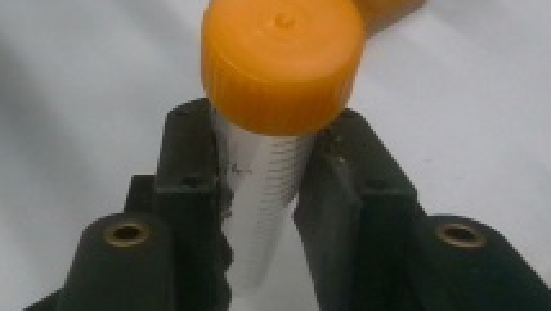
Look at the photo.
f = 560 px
> How far from the camera would you say the surface at (x=369, y=163) is (cm)? Use a full sentence.
The z-distance from the camera to the surface at (x=369, y=163) is 8.3 cm.
> If I'm looking through this camera, how far away is the surface at (x=86, y=93) (cm)? Use a full sentence.
From the look of it, the surface at (x=86, y=93) is 26.2 cm from the camera.
> Estimate the camera's range to the surface at (x=109, y=88). (Unit: cm) Use a full sentence.
The surface at (x=109, y=88) sits 26.5 cm from the camera.
> Which of the surface at (x=124, y=140) and the surface at (x=106, y=253) is at the front, depth-wise? Use a full sentence.
Measured from the camera, the closer of the surface at (x=124, y=140) and the surface at (x=106, y=253) is the surface at (x=106, y=253).
> I want to know how far the surface at (x=444, y=75) is from the camera. (Unit: cm) Use a full sentence.
The camera's distance to the surface at (x=444, y=75) comes out to 29.6 cm.
> Report the depth value at the surface at (x=114, y=106). (Unit: cm) Use a full sentence.
Measured from the camera, the surface at (x=114, y=106) is 26.0 cm away.
